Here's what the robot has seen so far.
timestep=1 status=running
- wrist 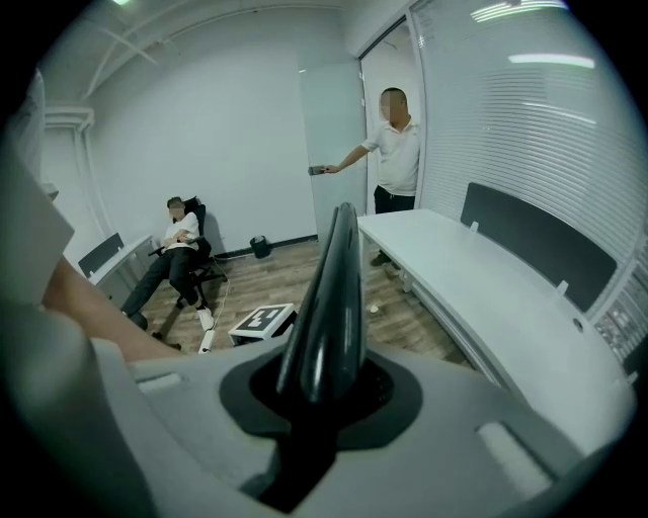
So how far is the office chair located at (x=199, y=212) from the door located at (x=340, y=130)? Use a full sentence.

The door located at (x=340, y=130) lies at a distance from the office chair located at (x=199, y=212) of about 1.84 m.

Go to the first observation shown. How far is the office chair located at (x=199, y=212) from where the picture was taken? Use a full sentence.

By my estimate, the office chair located at (x=199, y=212) is 1.39 m from the camera.

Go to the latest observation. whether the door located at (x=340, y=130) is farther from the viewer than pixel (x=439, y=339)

yes

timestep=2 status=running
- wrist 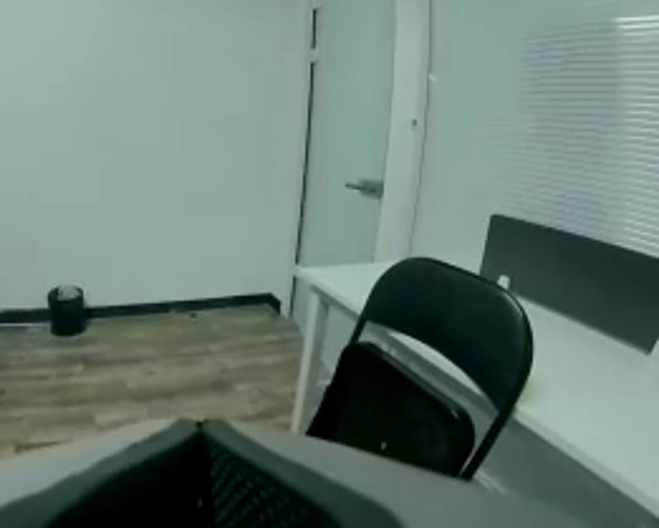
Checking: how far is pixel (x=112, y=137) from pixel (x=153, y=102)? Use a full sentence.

Measured point to point, pixel (x=112, y=137) and pixel (x=153, y=102) are 0.31 m apart.

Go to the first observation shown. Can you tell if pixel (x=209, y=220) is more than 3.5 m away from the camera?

no

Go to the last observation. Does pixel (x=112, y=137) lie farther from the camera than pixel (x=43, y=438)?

yes

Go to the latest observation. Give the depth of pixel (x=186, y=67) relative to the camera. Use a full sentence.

From where the picture was taken, pixel (x=186, y=67) is about 1.92 m away.

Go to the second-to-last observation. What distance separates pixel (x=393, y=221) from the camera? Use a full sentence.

The depth at pixel (x=393, y=221) is 0.78 m.

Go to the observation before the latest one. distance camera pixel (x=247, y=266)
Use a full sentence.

Pixel (x=247, y=266) appears at a camera distance of 1.82 m.

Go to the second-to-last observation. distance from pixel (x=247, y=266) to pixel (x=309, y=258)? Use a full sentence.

The segment joining pixel (x=247, y=266) and pixel (x=309, y=258) has a length of 0.80 m.

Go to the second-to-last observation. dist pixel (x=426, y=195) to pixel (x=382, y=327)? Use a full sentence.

The distance from pixel (x=426, y=195) to pixel (x=382, y=327) is 1.00 m.

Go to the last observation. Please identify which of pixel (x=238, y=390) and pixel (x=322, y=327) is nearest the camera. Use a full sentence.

In the comparison between pixel (x=238, y=390) and pixel (x=322, y=327), the closer to the camera is pixel (x=322, y=327).

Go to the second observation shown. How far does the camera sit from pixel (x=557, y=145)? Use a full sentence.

Pixel (x=557, y=145) sits 1.14 m from the camera.

